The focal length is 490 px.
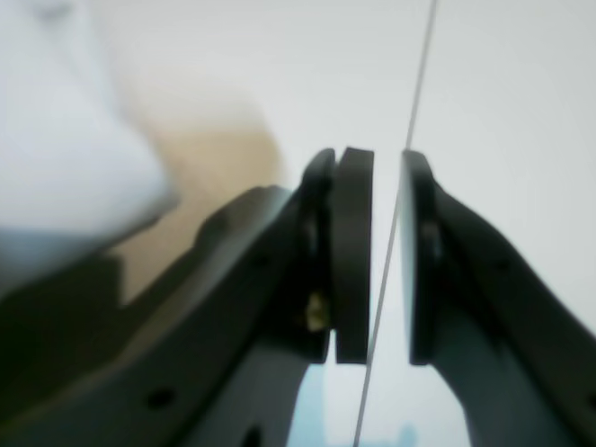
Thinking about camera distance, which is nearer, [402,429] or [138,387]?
[138,387]

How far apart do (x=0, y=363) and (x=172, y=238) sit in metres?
0.050

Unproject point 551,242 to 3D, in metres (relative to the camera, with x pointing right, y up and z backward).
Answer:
(0.108, -0.008, -0.195)

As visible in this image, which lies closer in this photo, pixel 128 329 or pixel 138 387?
pixel 138 387

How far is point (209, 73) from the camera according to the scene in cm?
14.9

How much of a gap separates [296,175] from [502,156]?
0.284 feet

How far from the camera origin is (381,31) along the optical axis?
0.167 m

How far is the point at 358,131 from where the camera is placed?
0.165 meters

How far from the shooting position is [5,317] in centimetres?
13.5

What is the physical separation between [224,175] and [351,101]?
4.9 centimetres

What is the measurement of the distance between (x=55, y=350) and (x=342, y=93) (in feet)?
0.362

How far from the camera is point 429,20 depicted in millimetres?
174

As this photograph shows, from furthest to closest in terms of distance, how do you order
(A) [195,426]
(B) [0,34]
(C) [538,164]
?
(C) [538,164] → (B) [0,34] → (A) [195,426]

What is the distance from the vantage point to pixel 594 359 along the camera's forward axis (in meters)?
0.057

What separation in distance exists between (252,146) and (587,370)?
11.6 cm

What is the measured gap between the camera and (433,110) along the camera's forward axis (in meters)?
0.175

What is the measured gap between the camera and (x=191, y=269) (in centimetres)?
14.8

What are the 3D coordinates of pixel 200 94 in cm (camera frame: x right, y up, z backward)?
(-2.7, 3.7, -14.8)

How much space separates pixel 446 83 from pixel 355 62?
0.123ft

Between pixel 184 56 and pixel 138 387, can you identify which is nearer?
pixel 138 387

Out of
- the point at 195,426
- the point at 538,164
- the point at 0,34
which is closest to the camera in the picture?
the point at 195,426

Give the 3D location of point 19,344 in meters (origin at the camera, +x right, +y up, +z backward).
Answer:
(-0.068, -0.030, -0.136)

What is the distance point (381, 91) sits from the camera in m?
0.167
